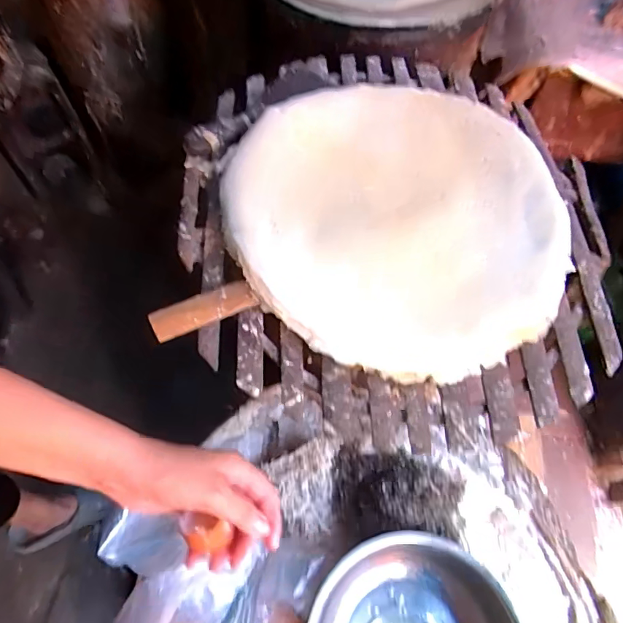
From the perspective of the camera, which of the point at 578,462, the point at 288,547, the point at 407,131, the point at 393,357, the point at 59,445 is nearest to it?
the point at 59,445

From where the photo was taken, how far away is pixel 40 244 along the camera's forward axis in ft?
4.73

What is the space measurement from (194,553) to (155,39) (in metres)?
1.24

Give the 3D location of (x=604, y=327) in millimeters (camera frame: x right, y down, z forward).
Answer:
(300, 17, 474)

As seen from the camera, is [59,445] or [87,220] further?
[87,220]

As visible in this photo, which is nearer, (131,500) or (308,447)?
(131,500)

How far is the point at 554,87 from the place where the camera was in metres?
0.92

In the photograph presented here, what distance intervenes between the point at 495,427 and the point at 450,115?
0.35m

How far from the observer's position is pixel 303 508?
0.48m

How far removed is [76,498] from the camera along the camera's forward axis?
1.05 meters

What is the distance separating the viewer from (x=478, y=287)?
452mm

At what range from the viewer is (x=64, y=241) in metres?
1.48

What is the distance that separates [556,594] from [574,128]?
0.94m

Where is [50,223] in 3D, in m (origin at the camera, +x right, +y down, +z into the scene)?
(-0.823, -0.277, 1.462)

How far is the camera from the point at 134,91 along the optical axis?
1.30 m

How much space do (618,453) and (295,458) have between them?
993 millimetres

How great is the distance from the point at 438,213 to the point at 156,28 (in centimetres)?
104.4

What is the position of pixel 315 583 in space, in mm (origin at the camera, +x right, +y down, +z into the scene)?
(4, 249, 423)

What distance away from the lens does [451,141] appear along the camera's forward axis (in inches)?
20.64

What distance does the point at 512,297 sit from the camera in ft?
1.46

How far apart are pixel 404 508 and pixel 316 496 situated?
0.10 meters

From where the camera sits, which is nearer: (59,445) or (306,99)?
(59,445)

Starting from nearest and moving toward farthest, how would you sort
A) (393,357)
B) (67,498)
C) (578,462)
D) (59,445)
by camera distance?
1. (59,445)
2. (393,357)
3. (67,498)
4. (578,462)
